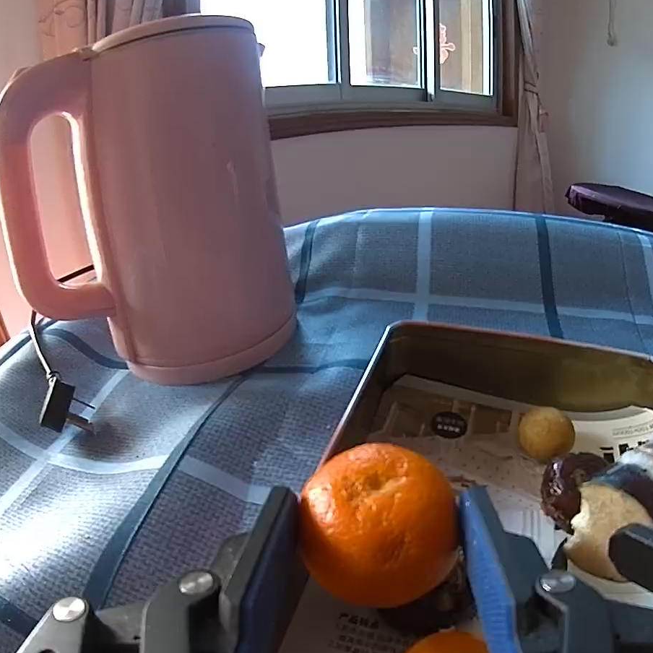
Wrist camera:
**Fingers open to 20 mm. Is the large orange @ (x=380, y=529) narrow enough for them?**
No

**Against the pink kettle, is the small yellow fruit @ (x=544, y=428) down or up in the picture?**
Down

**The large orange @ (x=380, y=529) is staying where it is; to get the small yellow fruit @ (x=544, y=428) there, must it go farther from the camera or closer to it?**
Closer

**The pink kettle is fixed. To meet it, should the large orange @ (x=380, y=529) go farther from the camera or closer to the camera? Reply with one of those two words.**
Farther

